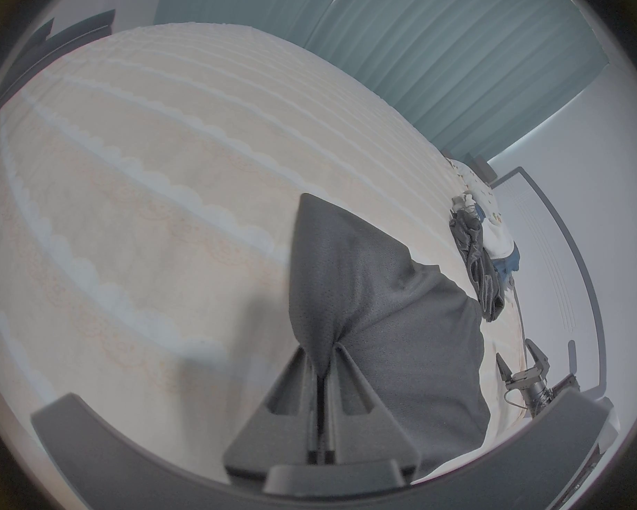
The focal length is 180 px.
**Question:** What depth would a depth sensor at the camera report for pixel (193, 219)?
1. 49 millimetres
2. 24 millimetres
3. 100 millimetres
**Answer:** 3. 100 millimetres

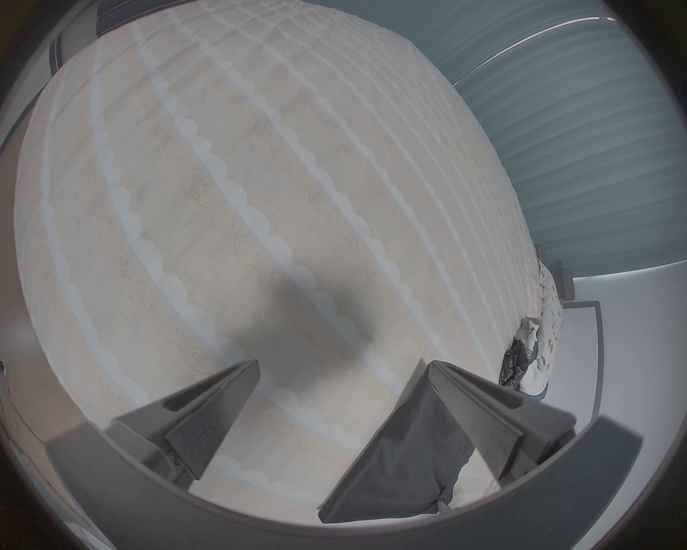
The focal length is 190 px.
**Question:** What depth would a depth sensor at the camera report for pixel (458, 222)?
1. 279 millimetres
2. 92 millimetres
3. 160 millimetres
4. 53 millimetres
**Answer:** 1. 279 millimetres

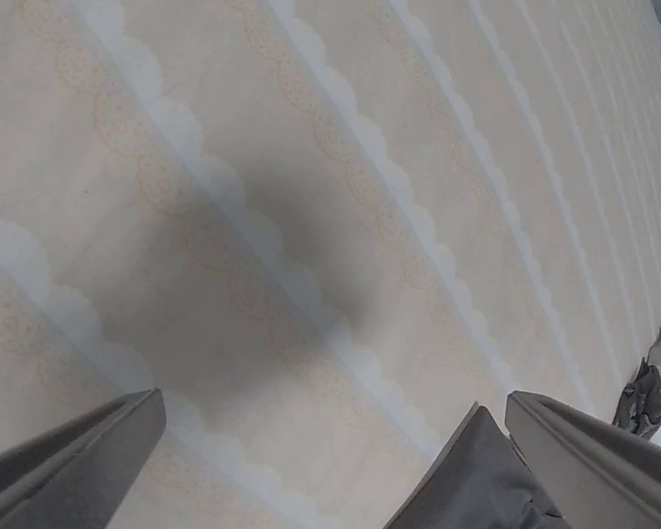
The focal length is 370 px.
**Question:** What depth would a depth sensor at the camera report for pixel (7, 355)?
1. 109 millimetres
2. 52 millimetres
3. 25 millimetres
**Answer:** 1. 109 millimetres

